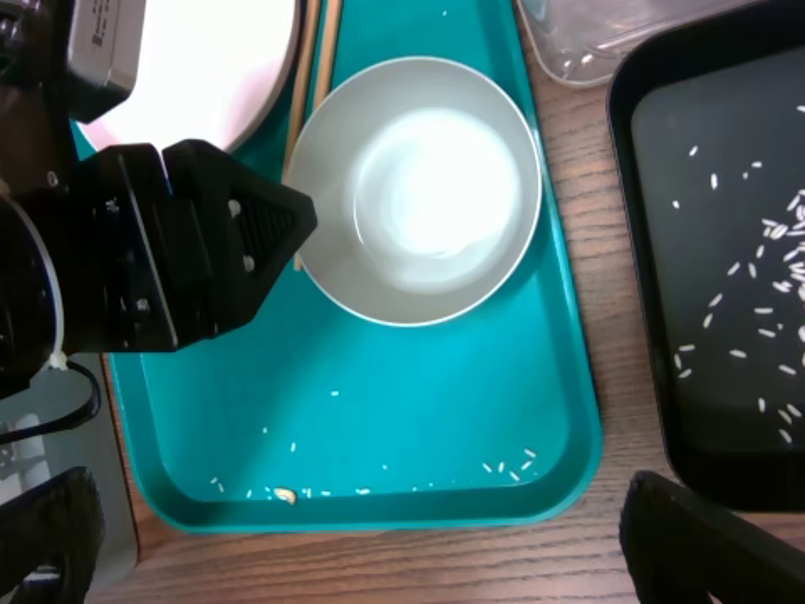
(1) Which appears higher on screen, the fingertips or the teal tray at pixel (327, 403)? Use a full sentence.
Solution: The teal tray at pixel (327, 403) is higher in the photo.
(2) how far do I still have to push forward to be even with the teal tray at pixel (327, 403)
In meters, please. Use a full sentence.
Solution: Looking down the gripper's axis, the fingertips are behind the teal tray at pixel (327, 403) by 0.194 meters.
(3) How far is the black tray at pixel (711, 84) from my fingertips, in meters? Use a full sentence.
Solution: The straight-line distance between the gripper tips and the black tray at pixel (711, 84) is 0.240 meters.
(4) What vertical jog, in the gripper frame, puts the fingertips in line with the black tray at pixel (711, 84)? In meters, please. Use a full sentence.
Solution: In the end effector's frame, the vertical correction needed to align with the black tray at pixel (711, 84) is 0.059 meters up.
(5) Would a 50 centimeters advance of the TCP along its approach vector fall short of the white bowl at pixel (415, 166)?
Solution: Nope.
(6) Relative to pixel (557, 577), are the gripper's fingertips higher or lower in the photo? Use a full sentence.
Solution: The gripper's fingertips are higher in the photo.
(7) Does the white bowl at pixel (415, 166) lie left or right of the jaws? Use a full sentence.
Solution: To reach the white bowl at pixel (415, 166), the hand has to go right.
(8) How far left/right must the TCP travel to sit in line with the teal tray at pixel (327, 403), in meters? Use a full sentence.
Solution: Seen from the wrist camera, the teal tray at pixel (327, 403) is offset from the fingertips by 0.020 meters to the left.
